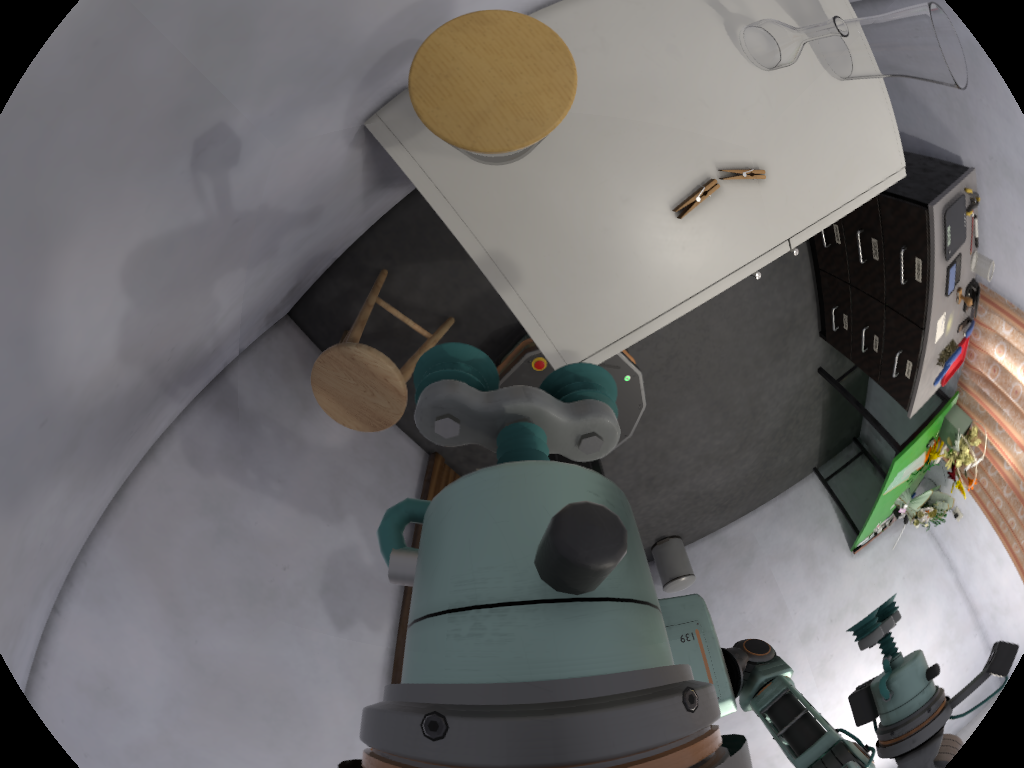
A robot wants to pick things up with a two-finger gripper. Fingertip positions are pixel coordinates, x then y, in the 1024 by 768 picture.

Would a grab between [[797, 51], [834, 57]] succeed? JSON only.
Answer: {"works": false, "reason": "misses"}

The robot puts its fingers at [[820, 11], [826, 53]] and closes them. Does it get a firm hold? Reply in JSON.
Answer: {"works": true}

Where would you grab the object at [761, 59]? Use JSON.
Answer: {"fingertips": [[808, 15], [825, 48]]}

